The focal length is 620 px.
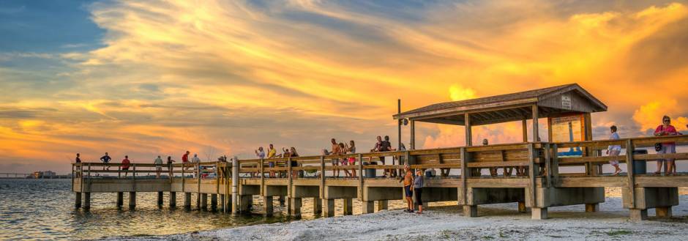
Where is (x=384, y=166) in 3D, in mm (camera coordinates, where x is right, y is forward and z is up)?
(1454, 22188, -1650)

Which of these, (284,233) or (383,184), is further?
(383,184)

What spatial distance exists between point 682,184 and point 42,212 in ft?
119

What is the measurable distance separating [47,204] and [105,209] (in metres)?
12.1

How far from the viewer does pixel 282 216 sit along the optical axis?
30.8m

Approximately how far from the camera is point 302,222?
60.1ft

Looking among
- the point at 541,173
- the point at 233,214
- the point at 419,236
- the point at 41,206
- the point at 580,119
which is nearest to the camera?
the point at 419,236

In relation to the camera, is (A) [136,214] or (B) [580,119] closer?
(B) [580,119]

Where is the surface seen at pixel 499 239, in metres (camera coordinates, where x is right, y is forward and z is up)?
(3.34, 13.30, -2.56)

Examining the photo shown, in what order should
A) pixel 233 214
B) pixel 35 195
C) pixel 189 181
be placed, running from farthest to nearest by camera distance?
pixel 35 195
pixel 189 181
pixel 233 214

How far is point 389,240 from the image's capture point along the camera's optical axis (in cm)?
1399

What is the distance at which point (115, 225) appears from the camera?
28.8 m

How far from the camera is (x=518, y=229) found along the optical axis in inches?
575

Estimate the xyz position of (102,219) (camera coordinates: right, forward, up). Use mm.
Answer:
(-12531, 32219, -5134)

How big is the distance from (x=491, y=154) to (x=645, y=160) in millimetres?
4309

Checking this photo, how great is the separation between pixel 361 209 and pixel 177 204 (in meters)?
16.8

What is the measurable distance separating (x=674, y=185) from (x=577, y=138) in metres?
5.91

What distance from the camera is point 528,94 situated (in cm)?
2050

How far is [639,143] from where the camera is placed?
51.8 ft

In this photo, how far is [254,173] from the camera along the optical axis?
108 feet

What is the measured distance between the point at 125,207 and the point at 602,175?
111 feet

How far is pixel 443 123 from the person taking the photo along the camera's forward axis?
24.6 metres

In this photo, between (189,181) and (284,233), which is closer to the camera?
(284,233)
